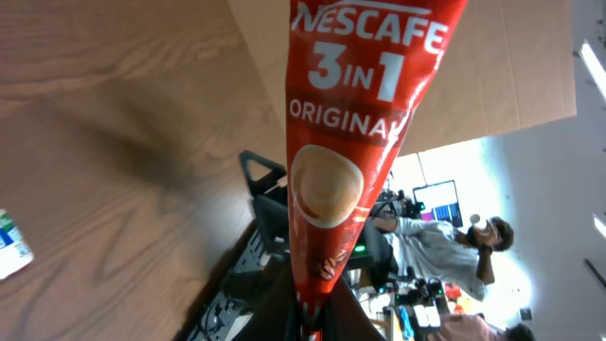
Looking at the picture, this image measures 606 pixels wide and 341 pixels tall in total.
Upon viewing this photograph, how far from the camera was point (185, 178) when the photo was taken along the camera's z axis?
576 mm

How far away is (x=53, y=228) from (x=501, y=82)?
94.6 cm

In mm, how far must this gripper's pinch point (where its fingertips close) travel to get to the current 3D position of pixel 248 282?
477

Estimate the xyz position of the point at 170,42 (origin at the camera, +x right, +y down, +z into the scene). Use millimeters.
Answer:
(-276, -264, 627)

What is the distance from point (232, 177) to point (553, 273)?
14.905 ft

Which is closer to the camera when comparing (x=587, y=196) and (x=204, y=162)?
(x=204, y=162)

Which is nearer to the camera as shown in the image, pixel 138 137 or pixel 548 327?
pixel 138 137

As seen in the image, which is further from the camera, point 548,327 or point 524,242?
point 548,327

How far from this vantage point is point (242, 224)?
70.8 cm

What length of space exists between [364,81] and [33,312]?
0.440m

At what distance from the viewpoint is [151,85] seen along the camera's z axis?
554 mm

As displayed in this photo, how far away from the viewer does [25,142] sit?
35.7 cm

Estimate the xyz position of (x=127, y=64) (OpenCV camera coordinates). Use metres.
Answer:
(-0.301, -0.179, 0.516)

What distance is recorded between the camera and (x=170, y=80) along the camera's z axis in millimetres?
601

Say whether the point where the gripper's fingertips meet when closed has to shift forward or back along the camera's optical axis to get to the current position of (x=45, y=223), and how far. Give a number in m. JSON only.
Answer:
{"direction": "forward", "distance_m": 0.262}

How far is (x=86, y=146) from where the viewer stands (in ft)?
1.380

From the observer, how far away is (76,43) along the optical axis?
1.449ft

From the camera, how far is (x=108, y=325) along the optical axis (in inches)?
15.45

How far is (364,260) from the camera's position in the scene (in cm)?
46.0

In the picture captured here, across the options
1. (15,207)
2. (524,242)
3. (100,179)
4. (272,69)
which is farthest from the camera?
(524,242)

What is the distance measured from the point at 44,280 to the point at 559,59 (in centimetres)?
105.5

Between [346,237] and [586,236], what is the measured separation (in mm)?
4694

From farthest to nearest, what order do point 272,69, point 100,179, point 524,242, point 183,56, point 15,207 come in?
point 524,242
point 272,69
point 183,56
point 100,179
point 15,207

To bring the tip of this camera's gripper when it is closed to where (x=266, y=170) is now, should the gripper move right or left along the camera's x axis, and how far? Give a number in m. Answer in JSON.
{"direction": "left", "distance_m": 0.060}

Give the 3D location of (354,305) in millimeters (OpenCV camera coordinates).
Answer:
(11, 29, 67)

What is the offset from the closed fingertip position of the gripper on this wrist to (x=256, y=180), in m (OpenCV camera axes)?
(-0.076, -0.019, 0.385)

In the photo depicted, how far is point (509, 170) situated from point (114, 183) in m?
3.928
